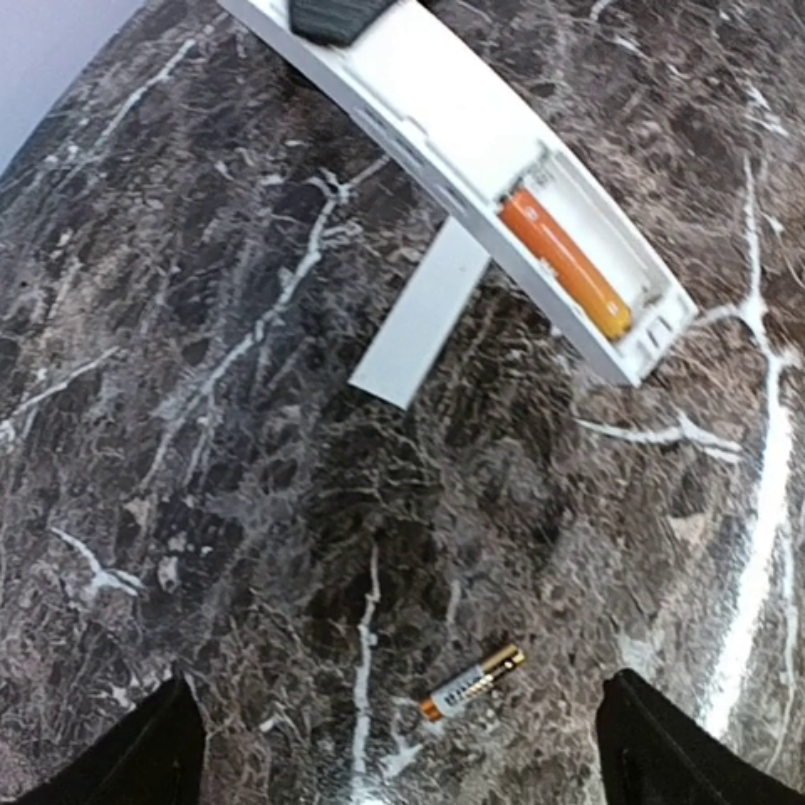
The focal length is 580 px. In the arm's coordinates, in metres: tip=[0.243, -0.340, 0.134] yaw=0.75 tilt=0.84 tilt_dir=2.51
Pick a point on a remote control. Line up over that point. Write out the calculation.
Remote control: pixel (436, 126)
Where the gripper would land: (467, 669)
Error right in the picture ≈ 0.014 m, after correcting for the viewing angle (in raw pixels, the point is left of the landing spot)
Error up in the picture ≈ 0.118 m
Picture right, in the arm's axes = (cos(yaw), sin(yaw)) = (cos(0.75), sin(0.75)) = (0.732, 0.682)
Picture up, in the arm's axes = (-sin(yaw), cos(yaw)) = (-0.682, 0.732)
Move = error right × picture right + error up × picture up = 0.014 × (0.732, 0.682) + 0.118 × (-0.682, 0.732) = (-0.070, 0.096) m
New position = tip + move = (0.243, -0.340) + (-0.070, 0.096) = (0.173, -0.244) m
Length of the move = √((-0.070)² + 0.096²) = 0.119 m
Lined up before the move (within 0.02 m)? 0.119 ≥ 0.02, so no
